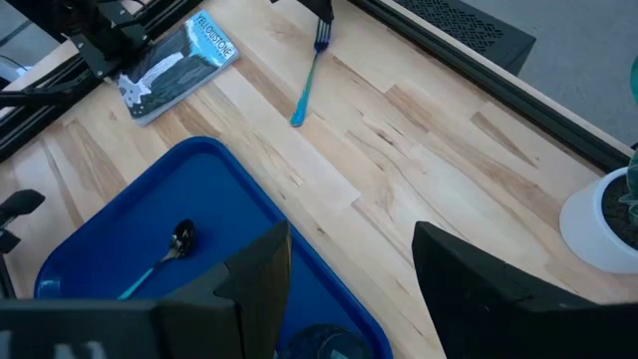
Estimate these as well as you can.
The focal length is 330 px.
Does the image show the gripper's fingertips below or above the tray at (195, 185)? The gripper's fingertips appear below the tray at (195, 185) in the image.
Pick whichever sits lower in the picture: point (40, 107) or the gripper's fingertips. The gripper's fingertips are lower in the picture.
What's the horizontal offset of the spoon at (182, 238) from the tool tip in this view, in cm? About 21 centimeters to the left, I think.
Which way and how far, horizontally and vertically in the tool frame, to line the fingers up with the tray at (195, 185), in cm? Move the gripper 21 centimeters to the left and 13 centimeters down.
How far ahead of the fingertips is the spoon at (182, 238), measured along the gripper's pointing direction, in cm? 30 centimeters ahead.
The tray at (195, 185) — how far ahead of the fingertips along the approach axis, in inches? 15 inches or so.
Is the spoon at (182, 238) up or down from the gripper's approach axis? It's down.
